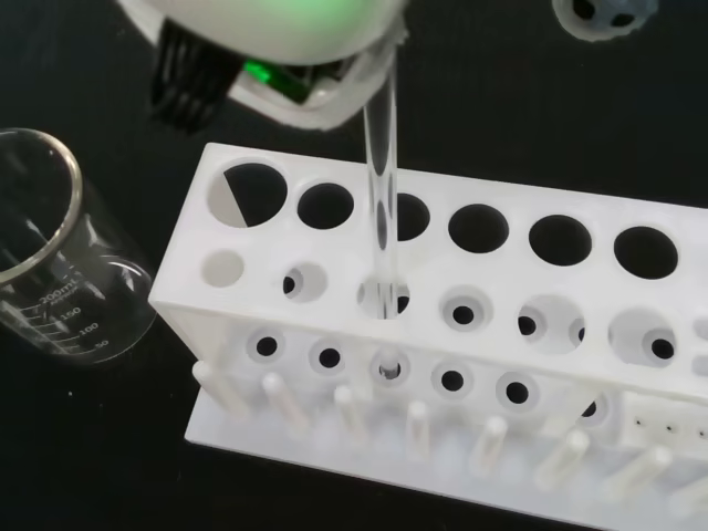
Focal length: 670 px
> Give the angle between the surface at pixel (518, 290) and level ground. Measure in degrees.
1
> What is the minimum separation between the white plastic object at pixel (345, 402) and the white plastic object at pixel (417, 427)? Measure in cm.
1.7
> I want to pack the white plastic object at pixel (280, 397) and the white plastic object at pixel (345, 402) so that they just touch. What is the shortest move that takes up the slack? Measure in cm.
1.9
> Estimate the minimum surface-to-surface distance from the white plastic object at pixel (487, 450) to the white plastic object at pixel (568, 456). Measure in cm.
1.7
